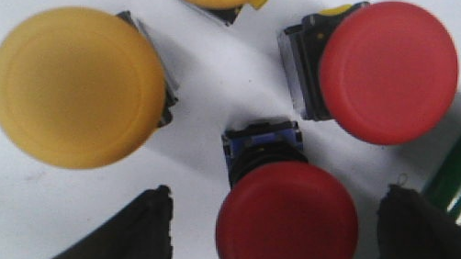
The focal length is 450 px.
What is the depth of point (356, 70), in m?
0.117
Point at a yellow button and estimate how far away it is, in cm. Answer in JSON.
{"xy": [77, 76], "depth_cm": 10.3}
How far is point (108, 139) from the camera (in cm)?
10.7
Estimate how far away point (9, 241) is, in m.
0.179
